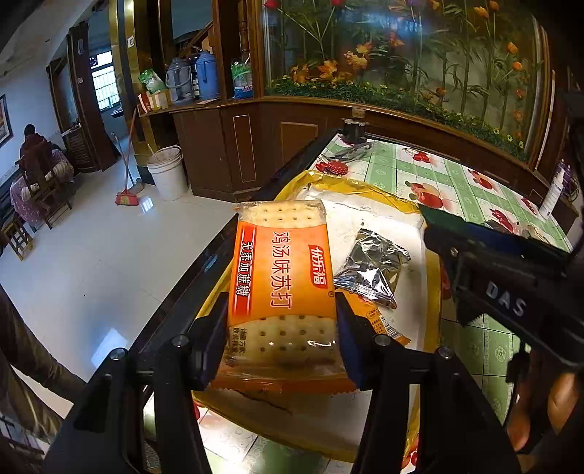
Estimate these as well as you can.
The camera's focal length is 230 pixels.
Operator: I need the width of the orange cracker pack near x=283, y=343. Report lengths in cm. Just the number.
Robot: 5.1
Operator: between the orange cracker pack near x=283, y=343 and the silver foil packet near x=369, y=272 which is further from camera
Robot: silver foil packet
